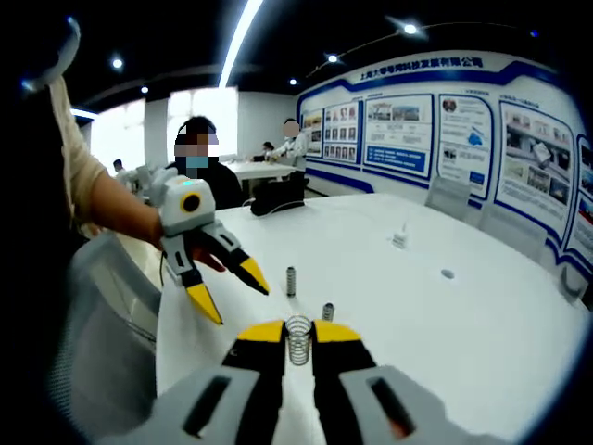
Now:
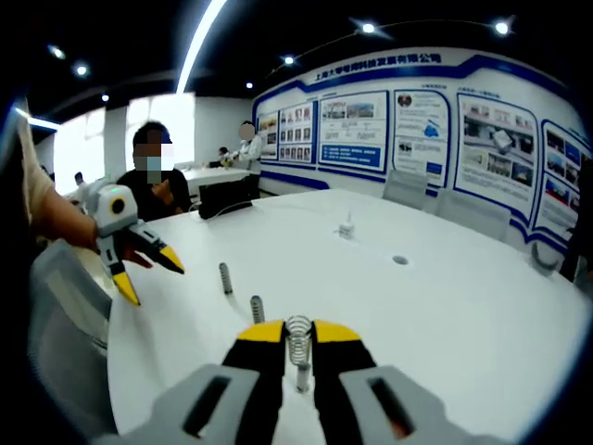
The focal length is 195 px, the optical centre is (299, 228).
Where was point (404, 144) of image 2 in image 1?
[448, 150]
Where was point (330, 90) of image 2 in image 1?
[375, 90]
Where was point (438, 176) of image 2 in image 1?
[480, 187]
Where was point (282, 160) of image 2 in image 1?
[326, 159]
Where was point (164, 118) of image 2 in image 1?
[207, 111]
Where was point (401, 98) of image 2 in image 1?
[446, 103]
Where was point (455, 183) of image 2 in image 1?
[496, 195]
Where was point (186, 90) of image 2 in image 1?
[229, 84]
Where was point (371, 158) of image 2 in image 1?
[416, 162]
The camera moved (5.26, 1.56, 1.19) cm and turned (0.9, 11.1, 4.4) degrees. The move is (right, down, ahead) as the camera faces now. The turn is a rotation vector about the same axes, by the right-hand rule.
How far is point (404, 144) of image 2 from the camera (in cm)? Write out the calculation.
In image 1: (448, 150)
Lens distortion: too large to triangulate
Depth by eye ≈ 177.4 cm
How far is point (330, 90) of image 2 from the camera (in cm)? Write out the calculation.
In image 1: (375, 90)
Lens distortion: too large to triangulate
Depth by eye ≈ 233.5 cm
